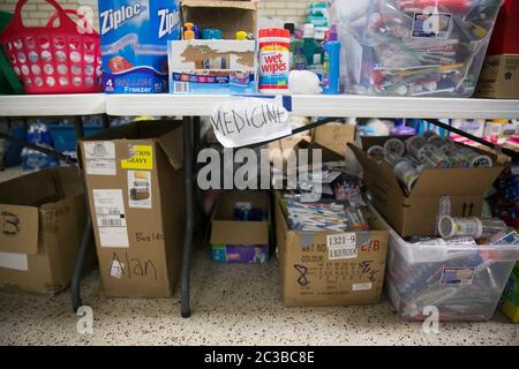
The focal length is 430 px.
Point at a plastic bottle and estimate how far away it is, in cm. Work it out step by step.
Position in the image: (331, 63)
Opposite edges: (330, 93), (332, 25)
Apparent size = sqrt((332 - 330)**2 + (93 - 25)**2) = 68 px
Real size ~ 22.2 cm
Depth = focal length * real size / apparent size = 430 * 22.2 / 68 = 140.4 cm
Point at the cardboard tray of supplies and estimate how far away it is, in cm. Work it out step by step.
Position in the image: (425, 190)
Opposite edges: (367, 187), (486, 191)
Apparent size = sqrt((486 - 367)**2 + (191 - 187)**2) = 119 px
Real size ~ 41.0 cm
Depth = focal length * real size / apparent size = 430 * 41.0 / 119 = 148.2 cm
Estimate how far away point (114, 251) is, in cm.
148.3
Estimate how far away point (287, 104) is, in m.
1.260
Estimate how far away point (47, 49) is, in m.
1.289
